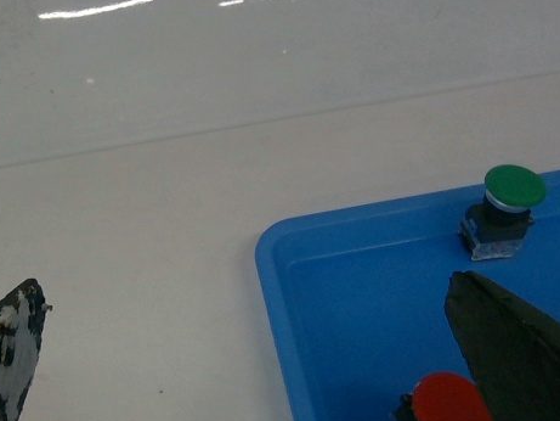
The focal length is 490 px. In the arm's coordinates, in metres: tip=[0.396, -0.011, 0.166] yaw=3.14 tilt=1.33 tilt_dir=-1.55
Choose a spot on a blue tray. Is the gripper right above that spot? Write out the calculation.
Blue tray: at (356, 278)
Where the gripper would land: below the image
Error right in the image ≈ 0.079 m
Error up in the image ≈ 0.164 m
Image right, in the arm's axes = (cos(yaw), sin(yaw)) = (cos(3.14), sin(3.14)) = (-1.000, 0.002)
Image up, in the arm's axes = (-sin(yaw), cos(yaw)) = (-0.002, -1.000)
Move = error right * image right + error up * image up = 0.079 * (-1.000, 0.002) + 0.164 * (-0.002, -1.000) = (-0.079, -0.164) m
Goal = tip + move = (0.396, -0.011) + (-0.079, -0.164) = (0.317, -0.175) m
Distance to move = sqrt((-0.079)^2 + (-0.164)^2) = 0.182 m
Lined up (within 0.02 m)? 0.182 >= 0.02, so no
